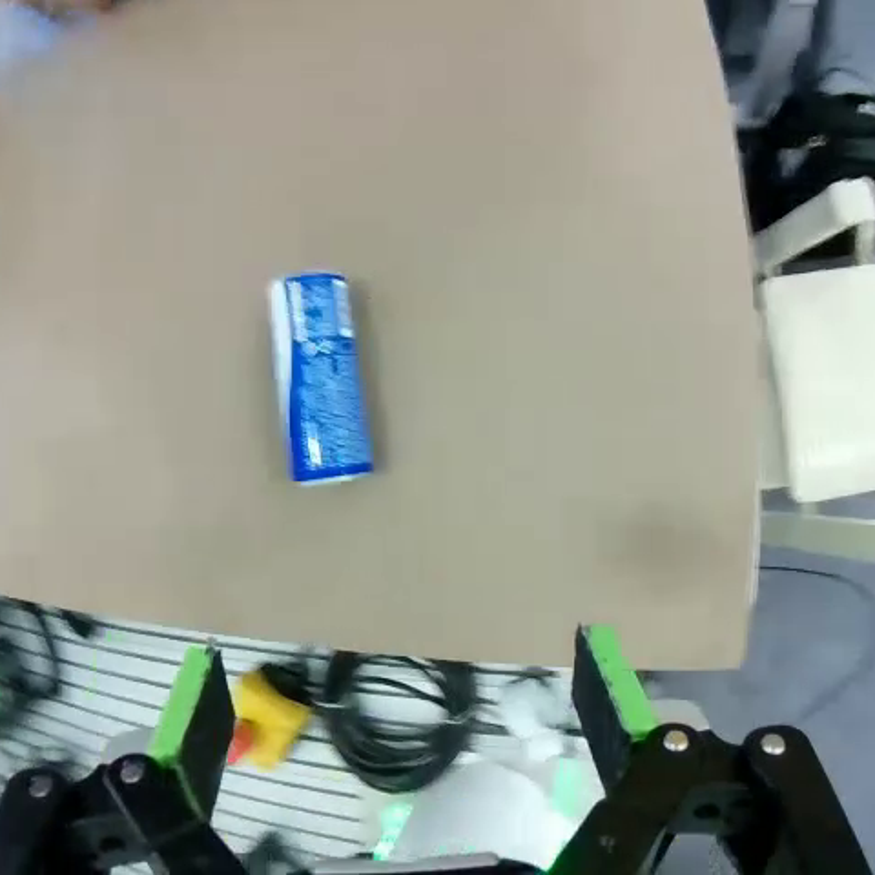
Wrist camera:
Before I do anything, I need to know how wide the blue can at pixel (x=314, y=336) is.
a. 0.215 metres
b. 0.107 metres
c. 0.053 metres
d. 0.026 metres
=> c
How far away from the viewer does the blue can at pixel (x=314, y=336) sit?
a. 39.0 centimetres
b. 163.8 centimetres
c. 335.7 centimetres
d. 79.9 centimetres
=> a
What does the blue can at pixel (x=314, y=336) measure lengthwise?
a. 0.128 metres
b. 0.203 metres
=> a
